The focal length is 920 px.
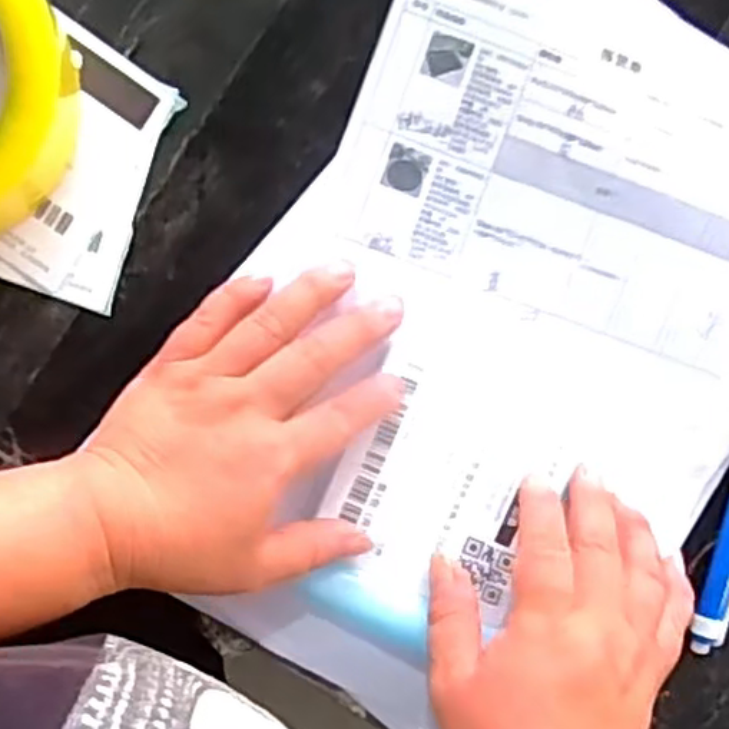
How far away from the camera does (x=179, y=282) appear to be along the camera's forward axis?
419 mm

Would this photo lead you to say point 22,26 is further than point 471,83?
No

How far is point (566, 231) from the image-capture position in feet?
1.410

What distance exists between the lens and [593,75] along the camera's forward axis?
427 mm

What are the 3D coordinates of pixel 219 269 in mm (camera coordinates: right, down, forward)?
(-66, -41, 420)

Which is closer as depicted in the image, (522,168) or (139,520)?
(139,520)

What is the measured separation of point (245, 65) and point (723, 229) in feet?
0.734

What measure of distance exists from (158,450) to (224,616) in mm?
99

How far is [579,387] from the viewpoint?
434mm

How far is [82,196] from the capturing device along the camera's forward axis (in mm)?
413

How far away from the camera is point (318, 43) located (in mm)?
422

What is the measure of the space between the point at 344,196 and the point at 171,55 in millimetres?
96

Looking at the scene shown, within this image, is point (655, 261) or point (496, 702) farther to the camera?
point (655, 261)

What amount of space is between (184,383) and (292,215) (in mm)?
95

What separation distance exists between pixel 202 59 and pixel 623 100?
183 mm

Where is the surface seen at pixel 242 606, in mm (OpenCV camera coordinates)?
(-57, 112, 415)

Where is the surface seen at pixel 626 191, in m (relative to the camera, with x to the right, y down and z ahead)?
(0.114, -0.074, 0.431)

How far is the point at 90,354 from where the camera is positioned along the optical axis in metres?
0.414

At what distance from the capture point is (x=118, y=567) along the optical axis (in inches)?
13.87

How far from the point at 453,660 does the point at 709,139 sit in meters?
0.254

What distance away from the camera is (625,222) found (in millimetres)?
431
